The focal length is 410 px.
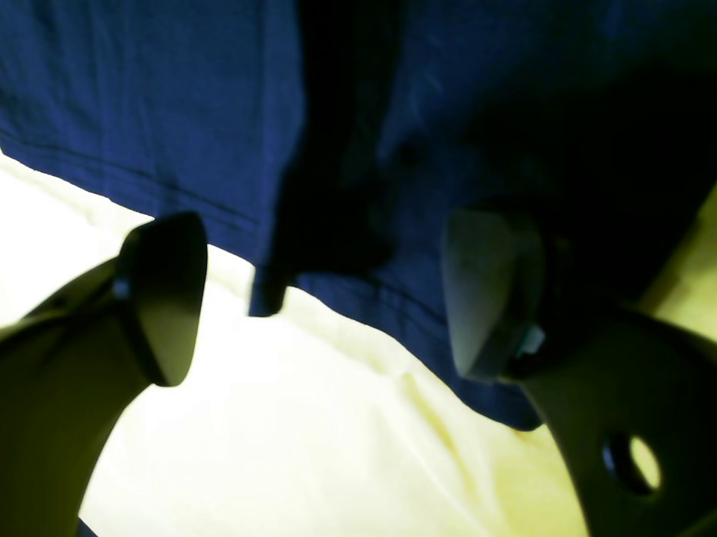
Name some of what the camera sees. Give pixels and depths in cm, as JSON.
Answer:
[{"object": "T-shirt", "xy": [147, 111], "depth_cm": 18.1}]

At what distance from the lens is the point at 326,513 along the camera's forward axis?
23.9cm

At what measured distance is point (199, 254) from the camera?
0.10 meters

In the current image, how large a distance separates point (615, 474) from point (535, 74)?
0.311 feet

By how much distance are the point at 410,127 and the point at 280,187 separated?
58mm

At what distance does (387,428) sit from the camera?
7.29 inches

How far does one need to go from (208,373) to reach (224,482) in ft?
0.34

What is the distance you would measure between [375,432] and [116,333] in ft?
0.47

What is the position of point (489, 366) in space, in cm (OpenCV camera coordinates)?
(2.6, 1.9, 8.1)

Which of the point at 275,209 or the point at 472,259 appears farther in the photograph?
the point at 275,209

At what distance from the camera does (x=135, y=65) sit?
17.4 centimetres

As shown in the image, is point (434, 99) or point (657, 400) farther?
point (434, 99)

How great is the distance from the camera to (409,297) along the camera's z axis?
15.2 centimetres

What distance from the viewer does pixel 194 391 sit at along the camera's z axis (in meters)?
0.26

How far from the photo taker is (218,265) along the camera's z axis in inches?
7.80

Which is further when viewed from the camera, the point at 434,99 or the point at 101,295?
the point at 434,99

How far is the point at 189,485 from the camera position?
1.055 feet

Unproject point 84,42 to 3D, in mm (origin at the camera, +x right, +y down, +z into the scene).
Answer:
(-129, -107, 183)
